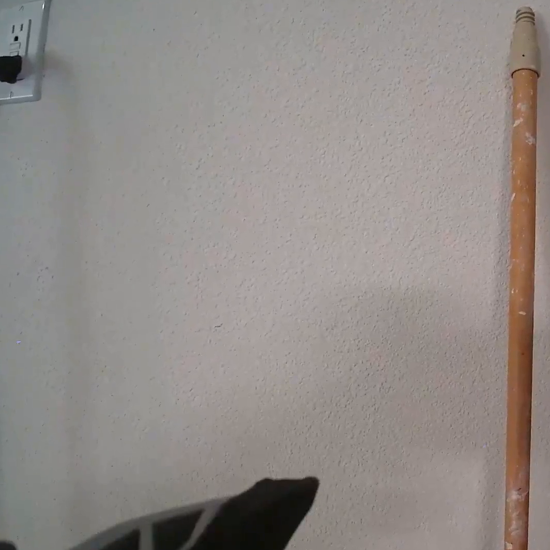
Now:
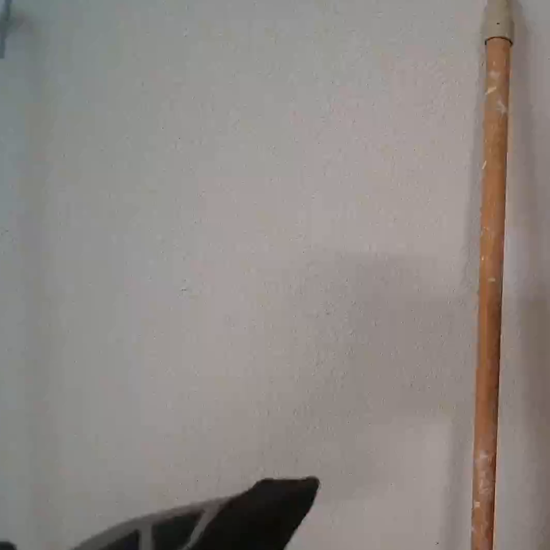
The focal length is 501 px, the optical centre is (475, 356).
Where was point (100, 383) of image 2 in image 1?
[135, 416]
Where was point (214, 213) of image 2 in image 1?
[247, 250]
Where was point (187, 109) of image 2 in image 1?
[221, 149]
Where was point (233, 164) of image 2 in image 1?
[266, 202]
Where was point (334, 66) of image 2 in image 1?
[363, 104]
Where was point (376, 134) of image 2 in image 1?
[405, 170]
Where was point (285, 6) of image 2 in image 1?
[314, 47]
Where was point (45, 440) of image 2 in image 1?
[82, 471]
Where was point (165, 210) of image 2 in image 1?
[200, 248]
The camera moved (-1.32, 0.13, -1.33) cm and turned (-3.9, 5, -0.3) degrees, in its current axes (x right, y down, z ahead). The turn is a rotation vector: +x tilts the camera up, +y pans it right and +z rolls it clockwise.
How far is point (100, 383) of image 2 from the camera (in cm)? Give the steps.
In image 1: (135, 416)
Lens distortion: too large to triangulate
Estimated depth ≈ 51.4 cm
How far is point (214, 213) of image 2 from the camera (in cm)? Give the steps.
In image 1: (247, 250)
Lens distortion: too large to triangulate
Estimated depth ≈ 48.8 cm
